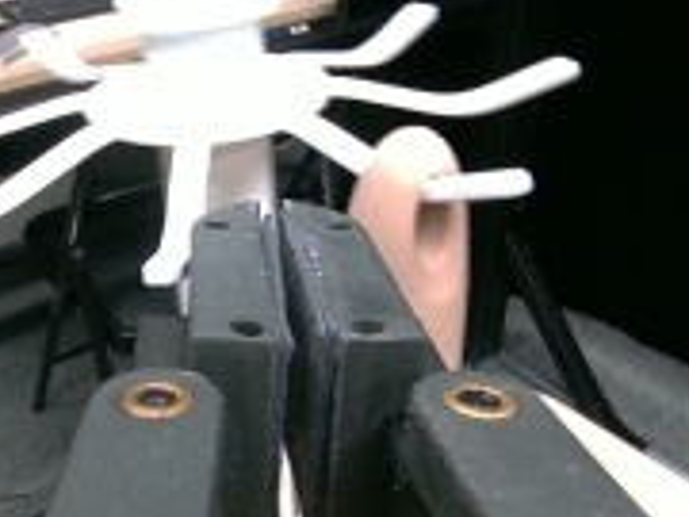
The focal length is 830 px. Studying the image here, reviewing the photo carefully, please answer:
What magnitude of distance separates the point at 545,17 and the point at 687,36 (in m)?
0.227

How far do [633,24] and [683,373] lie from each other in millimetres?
715

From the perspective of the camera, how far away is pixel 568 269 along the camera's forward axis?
177.3 cm

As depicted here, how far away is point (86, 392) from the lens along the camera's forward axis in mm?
1653

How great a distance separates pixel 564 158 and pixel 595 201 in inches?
3.89

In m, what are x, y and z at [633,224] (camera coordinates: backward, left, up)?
(-1.609, -0.514, 0.062)

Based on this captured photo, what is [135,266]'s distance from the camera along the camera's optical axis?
4.148 ft

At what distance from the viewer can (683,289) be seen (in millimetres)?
1575

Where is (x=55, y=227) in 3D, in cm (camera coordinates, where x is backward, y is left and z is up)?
(-135.6, 49.0, 5.3)

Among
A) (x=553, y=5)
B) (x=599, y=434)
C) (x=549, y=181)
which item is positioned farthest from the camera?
(x=549, y=181)

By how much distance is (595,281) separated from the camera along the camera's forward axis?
1.733 metres

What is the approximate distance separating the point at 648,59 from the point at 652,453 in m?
0.690

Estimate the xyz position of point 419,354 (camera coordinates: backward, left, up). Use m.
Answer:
(-0.085, -0.007, -0.010)

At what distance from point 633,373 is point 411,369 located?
1.789 metres

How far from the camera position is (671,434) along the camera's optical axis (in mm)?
1626

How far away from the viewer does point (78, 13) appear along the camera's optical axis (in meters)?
1.338

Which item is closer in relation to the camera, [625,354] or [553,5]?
[553,5]

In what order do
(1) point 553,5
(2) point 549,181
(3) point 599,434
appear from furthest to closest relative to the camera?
(2) point 549,181 > (1) point 553,5 > (3) point 599,434

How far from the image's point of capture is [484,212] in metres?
1.607

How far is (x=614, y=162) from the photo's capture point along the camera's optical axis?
1587 mm

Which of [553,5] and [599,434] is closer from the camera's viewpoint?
[599,434]

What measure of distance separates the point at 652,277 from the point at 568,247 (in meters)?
0.182
